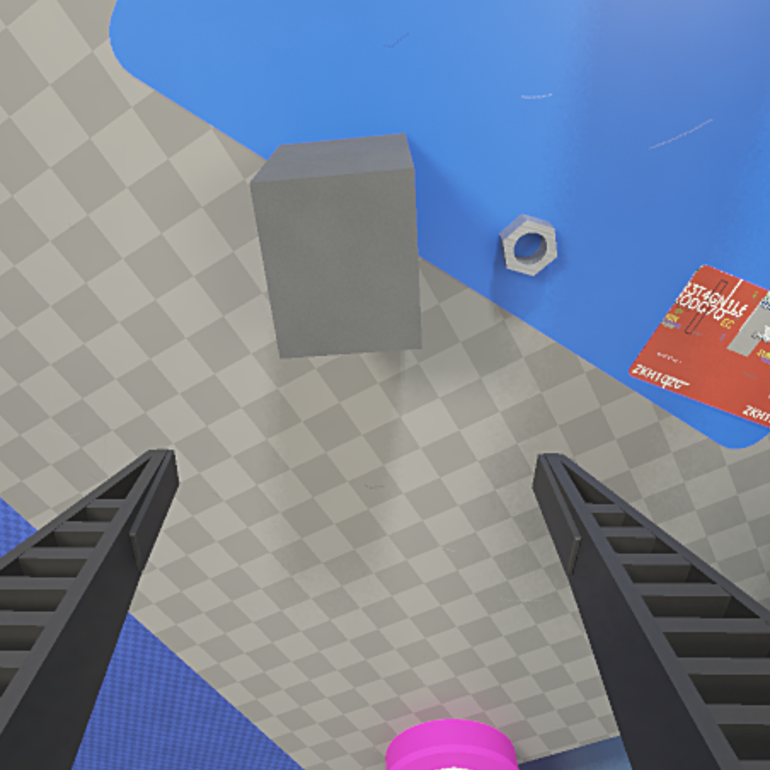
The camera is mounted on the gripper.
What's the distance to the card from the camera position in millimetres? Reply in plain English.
Somewhere near 271 millimeters.

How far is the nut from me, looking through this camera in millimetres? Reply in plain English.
It's roughly 247 millimeters from the lens.

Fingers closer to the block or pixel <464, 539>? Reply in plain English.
The block is nearest.

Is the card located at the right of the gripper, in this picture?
yes

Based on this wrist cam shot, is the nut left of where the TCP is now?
no

